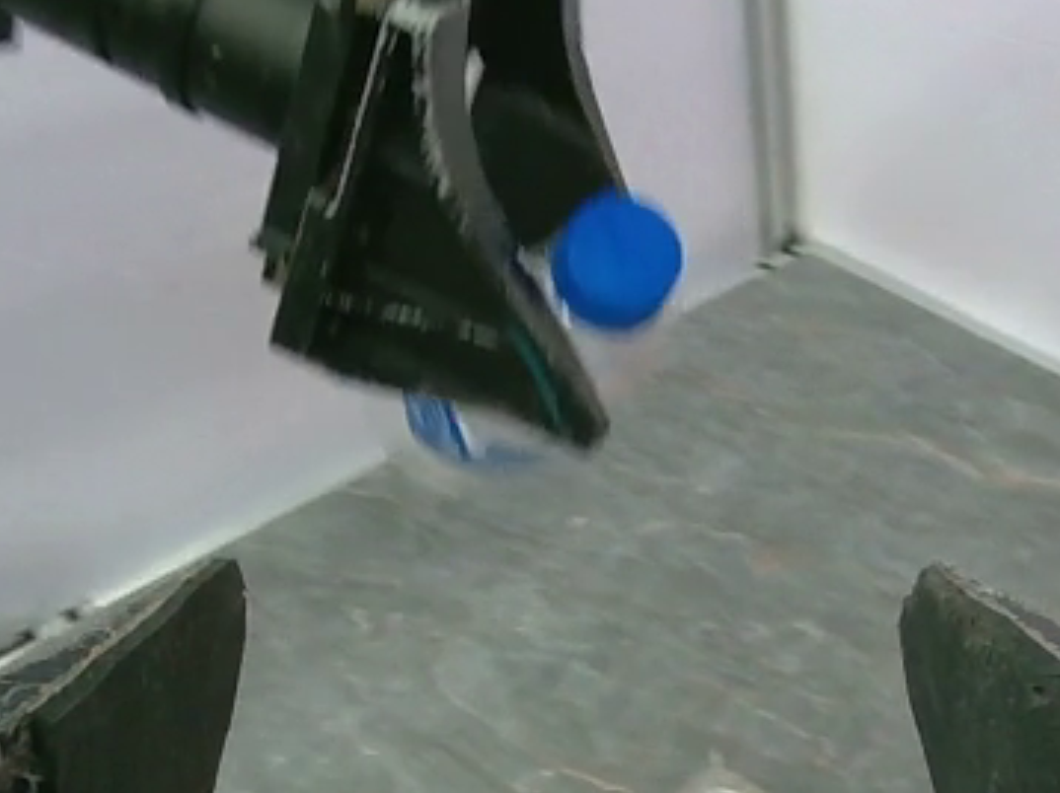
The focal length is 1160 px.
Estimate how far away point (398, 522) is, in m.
0.774
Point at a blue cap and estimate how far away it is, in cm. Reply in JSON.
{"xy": [614, 252], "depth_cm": 27.4}
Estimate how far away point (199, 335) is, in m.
0.788
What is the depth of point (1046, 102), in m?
0.738
